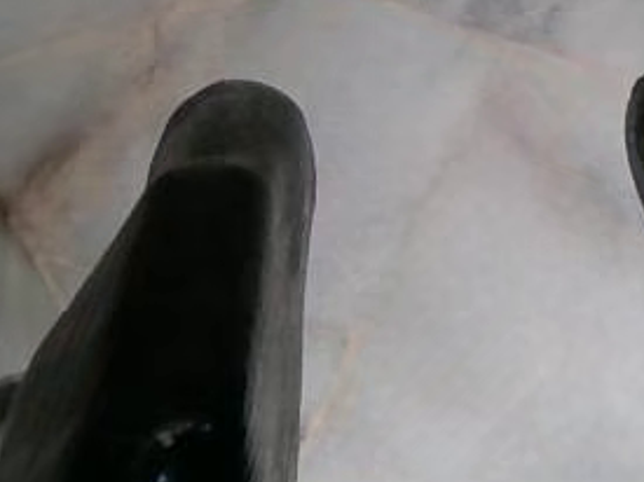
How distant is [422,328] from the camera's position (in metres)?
0.669

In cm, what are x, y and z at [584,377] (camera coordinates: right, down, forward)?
(18.5, 9.5, 67.0)

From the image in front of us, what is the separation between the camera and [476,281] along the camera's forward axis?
2.181 feet

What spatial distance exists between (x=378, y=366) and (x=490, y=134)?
0.179m

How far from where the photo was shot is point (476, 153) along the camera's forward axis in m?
0.655

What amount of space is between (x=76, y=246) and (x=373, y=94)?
22.8cm

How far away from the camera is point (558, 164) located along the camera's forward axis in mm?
655

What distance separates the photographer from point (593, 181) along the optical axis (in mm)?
656

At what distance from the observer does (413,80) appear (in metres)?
0.650

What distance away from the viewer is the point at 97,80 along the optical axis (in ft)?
2.130

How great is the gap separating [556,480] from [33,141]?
43.0 centimetres

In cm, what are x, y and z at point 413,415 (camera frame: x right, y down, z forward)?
(6.5, 12.0, 67.5)

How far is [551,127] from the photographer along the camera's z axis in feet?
2.141

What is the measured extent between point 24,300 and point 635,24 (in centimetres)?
46.5

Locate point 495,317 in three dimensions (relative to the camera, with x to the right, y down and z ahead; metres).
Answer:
(0.122, 0.053, 0.667)

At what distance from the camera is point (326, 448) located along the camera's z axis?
26.79 inches
